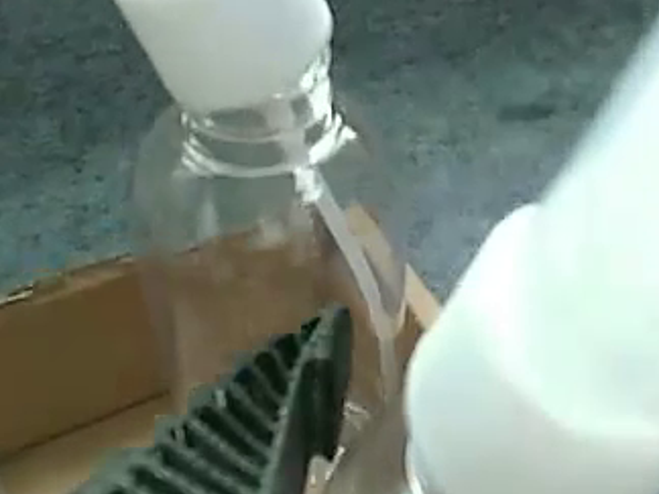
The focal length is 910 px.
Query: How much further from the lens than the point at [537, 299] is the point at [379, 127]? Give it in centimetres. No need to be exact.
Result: About 22 cm.
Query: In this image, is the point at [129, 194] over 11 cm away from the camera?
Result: Yes.
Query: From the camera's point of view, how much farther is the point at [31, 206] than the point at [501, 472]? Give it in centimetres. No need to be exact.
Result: About 19 cm.
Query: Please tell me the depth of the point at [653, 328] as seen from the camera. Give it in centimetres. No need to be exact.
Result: About 6 cm.
